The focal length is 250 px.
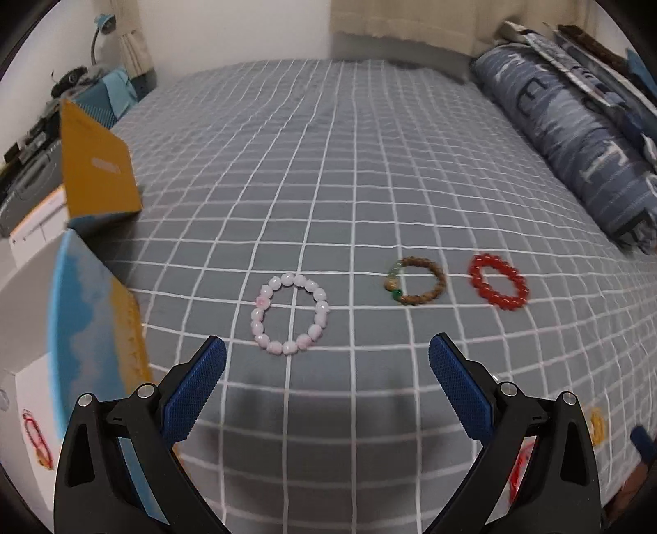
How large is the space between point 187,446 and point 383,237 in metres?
0.28

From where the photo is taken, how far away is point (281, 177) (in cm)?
33.9

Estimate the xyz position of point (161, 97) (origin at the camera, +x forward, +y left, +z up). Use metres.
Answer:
(0.658, 0.652, 0.679)

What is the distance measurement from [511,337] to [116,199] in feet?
1.50

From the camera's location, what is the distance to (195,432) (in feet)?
0.49

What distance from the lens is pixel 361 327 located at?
7.99 inches

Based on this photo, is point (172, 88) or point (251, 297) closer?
point (251, 297)

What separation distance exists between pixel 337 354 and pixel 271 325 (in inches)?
2.34

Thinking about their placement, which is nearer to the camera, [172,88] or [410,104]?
[410,104]

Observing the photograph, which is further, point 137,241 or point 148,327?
point 137,241

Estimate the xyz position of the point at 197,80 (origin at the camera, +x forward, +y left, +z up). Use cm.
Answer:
(69.5, 51.3, 75.4)

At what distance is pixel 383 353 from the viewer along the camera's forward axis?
18.9 centimetres

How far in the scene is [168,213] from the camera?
0.29m

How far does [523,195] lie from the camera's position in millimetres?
343

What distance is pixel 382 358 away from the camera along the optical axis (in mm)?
187

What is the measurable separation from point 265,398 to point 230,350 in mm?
49

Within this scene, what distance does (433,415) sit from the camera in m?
0.16

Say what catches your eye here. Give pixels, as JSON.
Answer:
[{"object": "pink bead bracelet", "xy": [263, 301]}, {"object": "brown bead bracelet", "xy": [423, 261]}, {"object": "open box", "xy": [82, 329]}, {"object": "red cord bracelet", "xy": [37, 440]}, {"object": "red bead bracelet", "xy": [478, 271]}]
